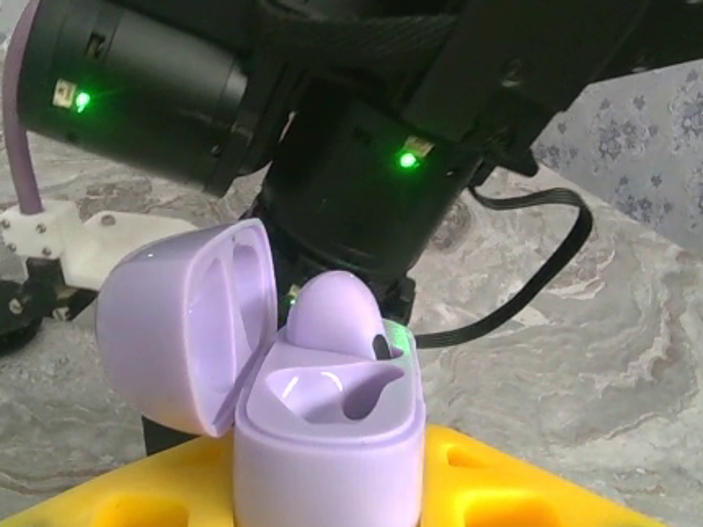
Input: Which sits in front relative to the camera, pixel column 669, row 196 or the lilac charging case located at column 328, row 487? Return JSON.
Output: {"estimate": "lilac charging case located at column 328, row 487"}
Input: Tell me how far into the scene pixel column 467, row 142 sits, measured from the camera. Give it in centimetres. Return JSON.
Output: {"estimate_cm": 15.4}
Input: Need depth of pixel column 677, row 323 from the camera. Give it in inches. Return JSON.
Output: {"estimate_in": 21.5}
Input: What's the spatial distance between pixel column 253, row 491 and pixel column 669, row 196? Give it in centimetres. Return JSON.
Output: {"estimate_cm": 73.2}
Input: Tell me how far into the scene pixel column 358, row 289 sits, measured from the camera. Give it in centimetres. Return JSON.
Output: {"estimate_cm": 9.0}
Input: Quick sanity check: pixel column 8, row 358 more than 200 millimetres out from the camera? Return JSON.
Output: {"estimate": true}
